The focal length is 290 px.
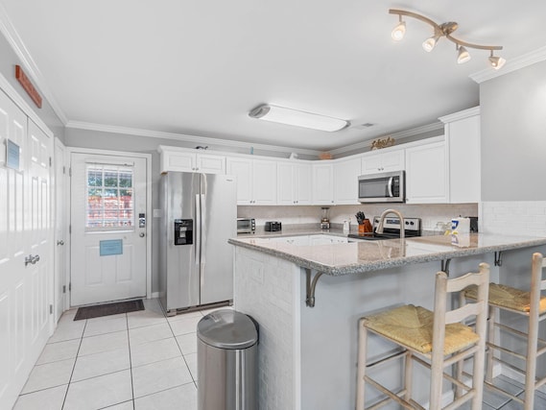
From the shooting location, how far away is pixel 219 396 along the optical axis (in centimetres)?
152

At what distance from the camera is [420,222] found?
400 centimetres

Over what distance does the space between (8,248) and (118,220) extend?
2.19 metres

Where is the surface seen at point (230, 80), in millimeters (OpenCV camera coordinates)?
(-362, -1064, 2506)

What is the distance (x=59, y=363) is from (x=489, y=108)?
411 centimetres

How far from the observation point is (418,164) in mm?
3610

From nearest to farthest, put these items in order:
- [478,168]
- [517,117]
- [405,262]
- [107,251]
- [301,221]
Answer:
[405,262] < [517,117] < [478,168] < [107,251] < [301,221]

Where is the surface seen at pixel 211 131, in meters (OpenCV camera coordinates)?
(-0.85, -1.02, 4.05)

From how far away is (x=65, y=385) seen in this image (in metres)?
2.14

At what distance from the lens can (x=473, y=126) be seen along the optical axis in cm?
279

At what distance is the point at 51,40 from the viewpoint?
191 cm

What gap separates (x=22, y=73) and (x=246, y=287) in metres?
2.16

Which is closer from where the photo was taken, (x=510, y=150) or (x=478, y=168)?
(x=510, y=150)

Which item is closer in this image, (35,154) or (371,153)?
(35,154)

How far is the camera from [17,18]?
170cm

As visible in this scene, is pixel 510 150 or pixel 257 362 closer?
pixel 257 362

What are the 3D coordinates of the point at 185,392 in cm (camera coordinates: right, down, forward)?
(-62, 134, 209)

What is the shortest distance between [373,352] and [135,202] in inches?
139

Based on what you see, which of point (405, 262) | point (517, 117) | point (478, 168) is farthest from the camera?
point (478, 168)

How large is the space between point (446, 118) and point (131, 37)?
2.87m

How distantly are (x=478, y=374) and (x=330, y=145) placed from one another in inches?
161

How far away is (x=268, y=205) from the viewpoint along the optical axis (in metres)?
4.68

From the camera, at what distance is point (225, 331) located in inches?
62.9
